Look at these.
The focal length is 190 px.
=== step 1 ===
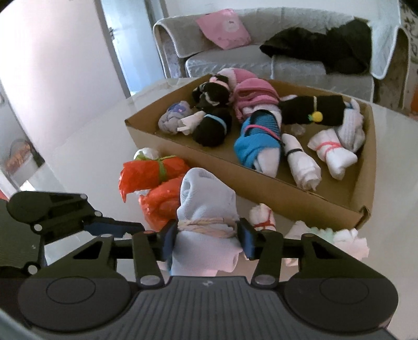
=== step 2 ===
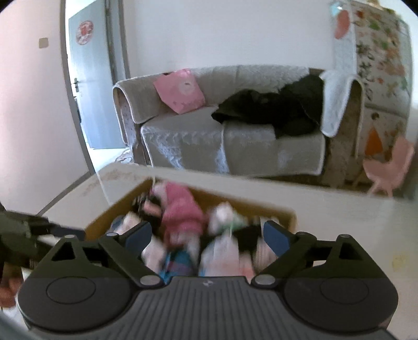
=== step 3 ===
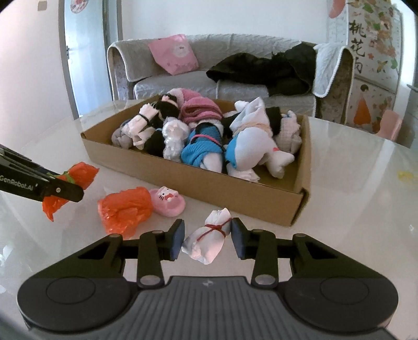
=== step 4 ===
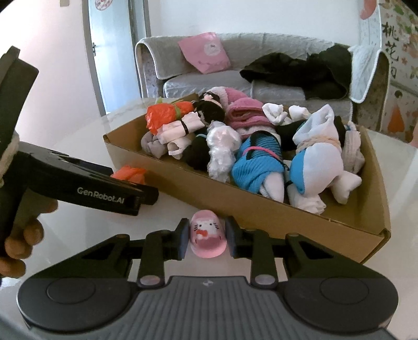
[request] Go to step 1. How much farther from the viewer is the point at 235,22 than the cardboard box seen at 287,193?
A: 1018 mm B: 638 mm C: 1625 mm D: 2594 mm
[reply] A
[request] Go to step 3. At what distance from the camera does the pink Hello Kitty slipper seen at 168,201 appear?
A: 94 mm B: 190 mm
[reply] B
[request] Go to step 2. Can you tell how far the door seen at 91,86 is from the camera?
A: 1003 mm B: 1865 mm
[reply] B
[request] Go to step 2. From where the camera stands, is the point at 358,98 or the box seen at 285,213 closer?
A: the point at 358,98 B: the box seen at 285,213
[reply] B
